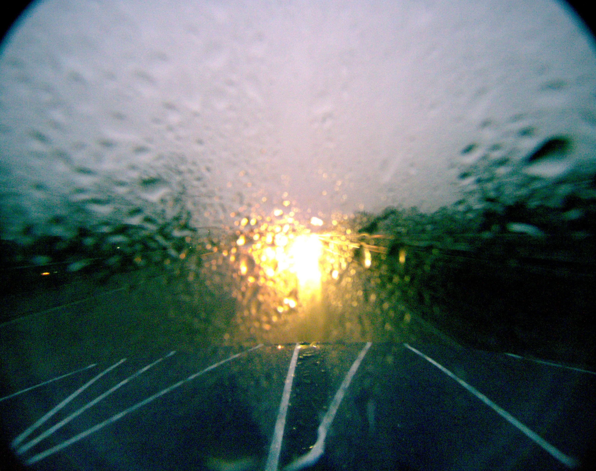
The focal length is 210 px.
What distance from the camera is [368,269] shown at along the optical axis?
8900 mm

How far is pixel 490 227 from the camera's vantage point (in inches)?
893

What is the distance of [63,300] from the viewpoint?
613 centimetres

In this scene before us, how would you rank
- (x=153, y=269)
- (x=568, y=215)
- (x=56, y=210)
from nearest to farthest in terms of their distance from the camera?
(x=153, y=269), (x=56, y=210), (x=568, y=215)

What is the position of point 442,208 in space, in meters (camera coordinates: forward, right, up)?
(64.51, 44.04, 9.04)

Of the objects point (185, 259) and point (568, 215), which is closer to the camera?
point (185, 259)

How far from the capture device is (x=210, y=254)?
2007cm

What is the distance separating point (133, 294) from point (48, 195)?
60.3 feet

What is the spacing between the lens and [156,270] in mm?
11257

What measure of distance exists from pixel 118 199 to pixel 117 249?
502cm

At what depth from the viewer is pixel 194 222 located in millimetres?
24097

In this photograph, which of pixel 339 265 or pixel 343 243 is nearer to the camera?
pixel 339 265

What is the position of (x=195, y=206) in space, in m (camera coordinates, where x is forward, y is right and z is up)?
(22.95, -11.42, 3.46)

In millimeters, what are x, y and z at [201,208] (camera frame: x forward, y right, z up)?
(22681, -10611, 3163)

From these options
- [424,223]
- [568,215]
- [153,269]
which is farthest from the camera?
[424,223]

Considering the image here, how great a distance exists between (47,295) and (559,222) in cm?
3764

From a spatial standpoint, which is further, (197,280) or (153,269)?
(153,269)

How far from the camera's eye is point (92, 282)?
8650mm

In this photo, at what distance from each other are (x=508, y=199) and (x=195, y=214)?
35358mm

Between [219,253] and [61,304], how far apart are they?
1563 centimetres

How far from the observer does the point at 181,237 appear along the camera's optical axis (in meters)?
23.9

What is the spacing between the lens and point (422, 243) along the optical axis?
6.74 metres

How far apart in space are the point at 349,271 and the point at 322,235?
3636 centimetres
